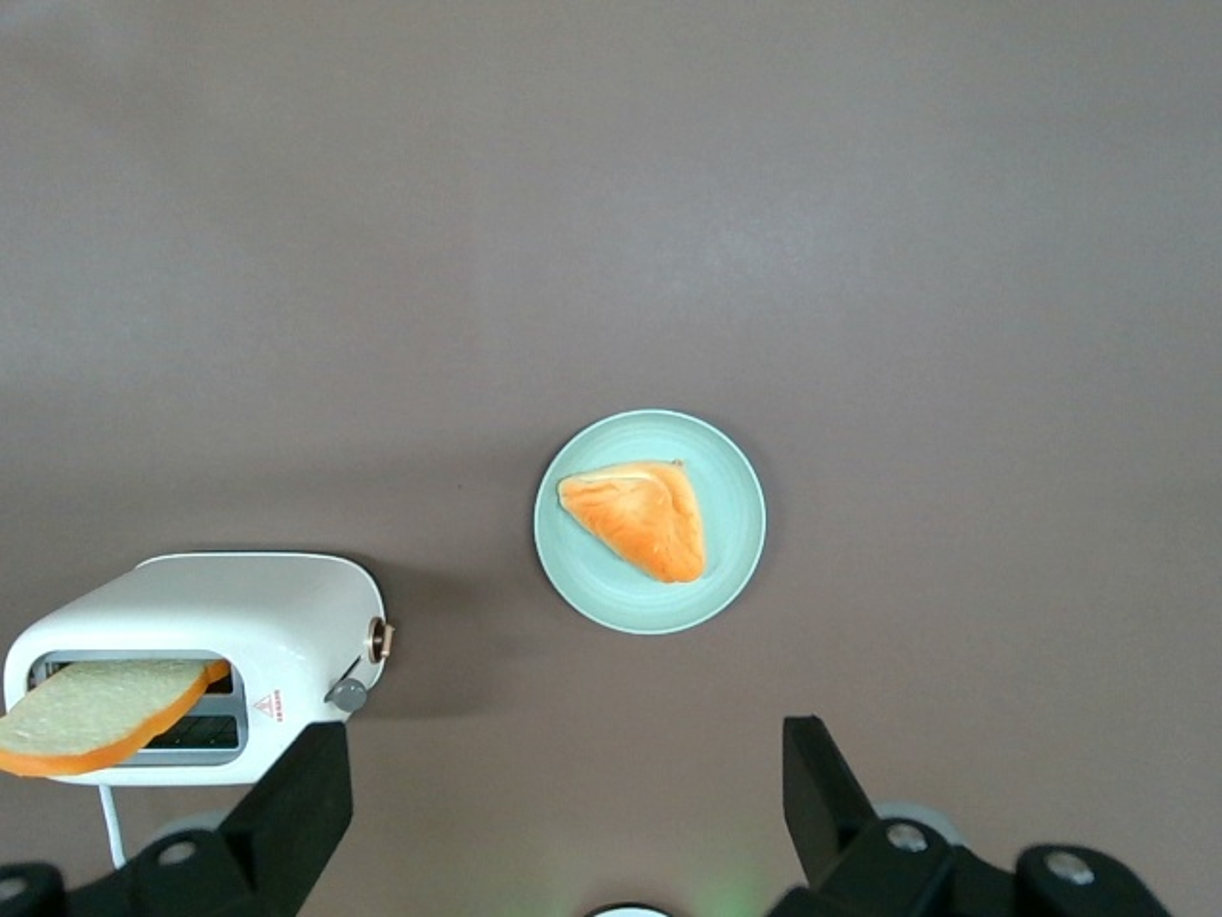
For the bread seen at x=638, y=505, the width is 9 cm.
Measured from the camera, the bread seen at x=638, y=505 is 61 cm away.
The camera sees the toaster at a depth of 53 cm.
